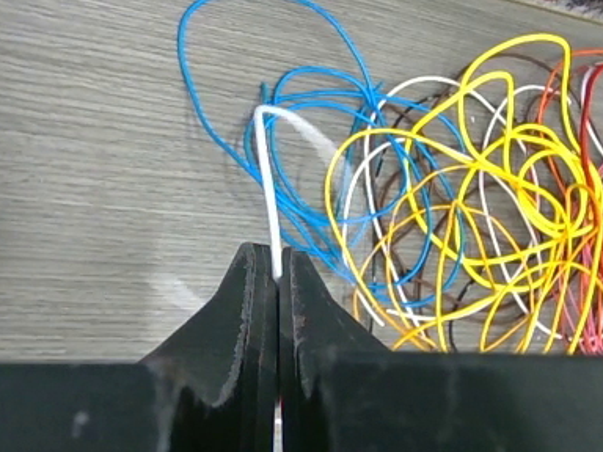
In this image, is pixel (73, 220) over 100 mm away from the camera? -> Yes.
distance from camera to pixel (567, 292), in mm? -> About 344 mm.
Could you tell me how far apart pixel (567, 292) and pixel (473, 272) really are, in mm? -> About 65 mm.
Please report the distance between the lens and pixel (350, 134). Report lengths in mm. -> About 297 mm.
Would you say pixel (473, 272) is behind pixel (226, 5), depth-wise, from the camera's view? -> Yes.
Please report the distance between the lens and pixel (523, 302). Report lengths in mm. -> About 335 mm.
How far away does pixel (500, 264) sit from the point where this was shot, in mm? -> About 326 mm.
